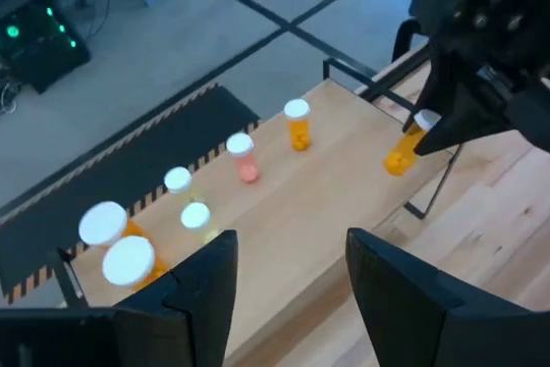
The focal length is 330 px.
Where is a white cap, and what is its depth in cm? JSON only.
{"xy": [129, 259], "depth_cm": 28.7}
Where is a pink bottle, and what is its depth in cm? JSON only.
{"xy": [240, 142], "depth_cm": 34.6}
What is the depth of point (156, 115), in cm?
191.7
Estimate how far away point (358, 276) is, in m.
0.094
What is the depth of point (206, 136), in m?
1.753
